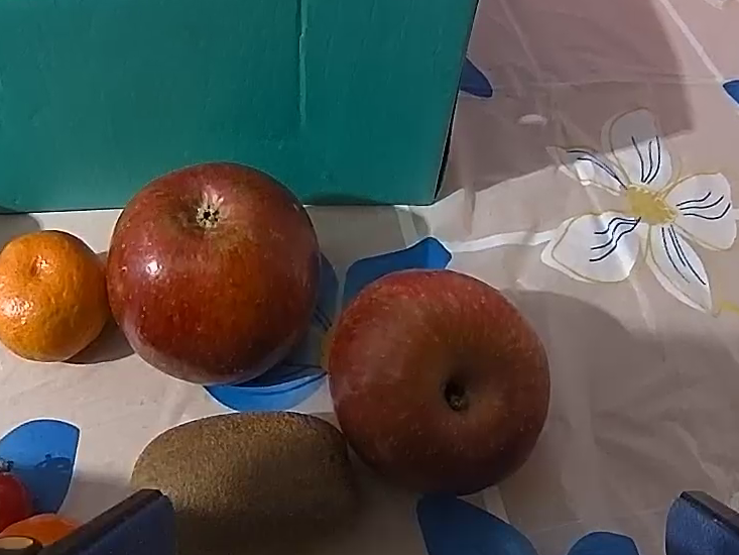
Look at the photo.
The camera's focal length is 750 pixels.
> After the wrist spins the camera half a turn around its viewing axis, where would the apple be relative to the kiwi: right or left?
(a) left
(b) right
a
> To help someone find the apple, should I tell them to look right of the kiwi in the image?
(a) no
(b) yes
b
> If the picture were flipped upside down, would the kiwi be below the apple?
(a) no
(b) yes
a
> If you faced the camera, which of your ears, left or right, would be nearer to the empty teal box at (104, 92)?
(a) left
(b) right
b
